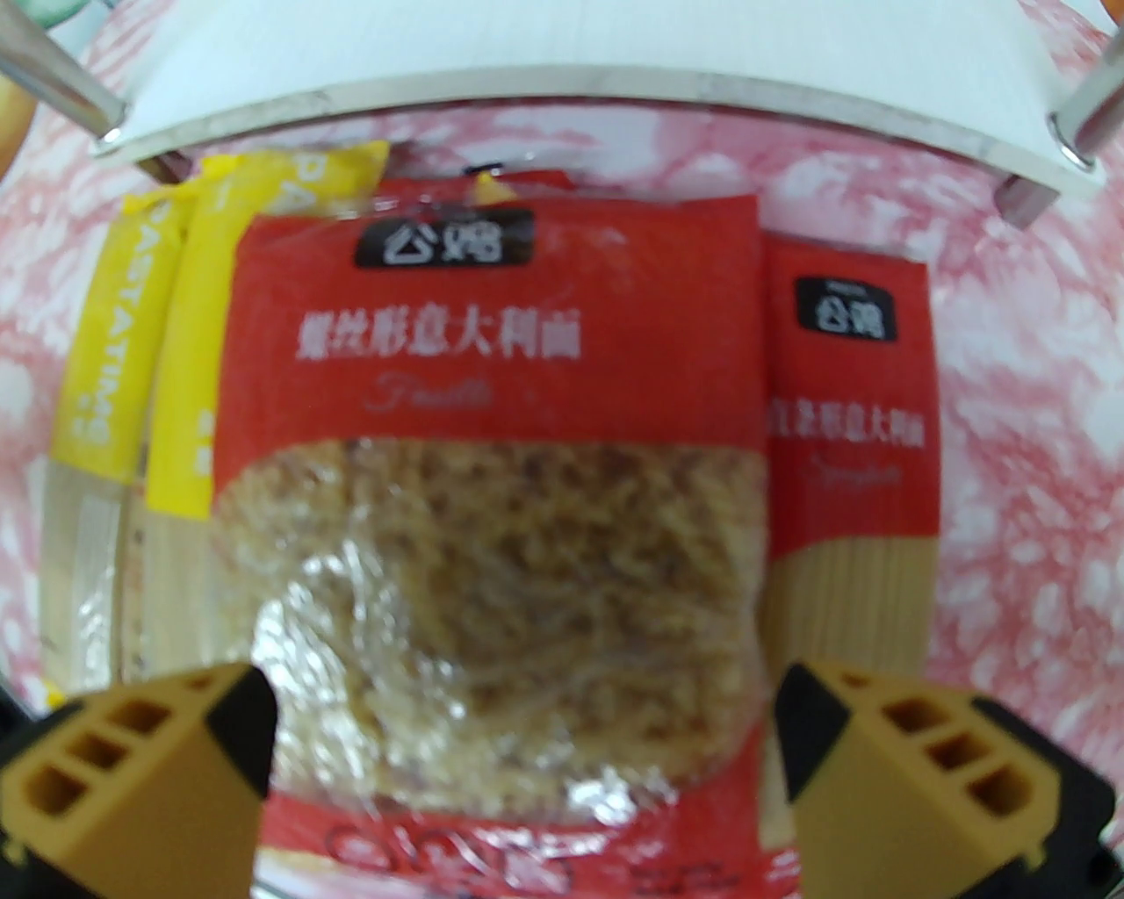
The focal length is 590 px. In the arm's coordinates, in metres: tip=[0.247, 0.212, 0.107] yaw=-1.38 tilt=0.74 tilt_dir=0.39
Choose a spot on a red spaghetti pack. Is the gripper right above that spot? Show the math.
Red spaghetti pack: pixel (489, 526)
Spot straight below the gripper: (568, 675)
Offset right in the picture ≈ -0.017 m
Offset up in the picture ≈ 0.036 m
Picture right, in the arm's axes = (cos(yaw), sin(yaw)) = (cos(-1.38), sin(-1.38)) = (0.190, -0.982)
Picture up, in the arm's axes = (-sin(yaw), cos(yaw)) = (0.982, 0.190)
Move = offset right * picture right + offset up * picture up = -0.017 * (0.190, -0.982) + 0.036 * (0.982, 0.190) = (0.032, 0.024) m
Target = tip + move = (0.247, 0.212) + (0.032, 0.024) = (0.279, 0.236) m
Length of the move = sqrt(0.032^2 + 0.024^2) = 0.040 m
Lined up (within 0.02 m)? 0.040 >= 0.02, so no
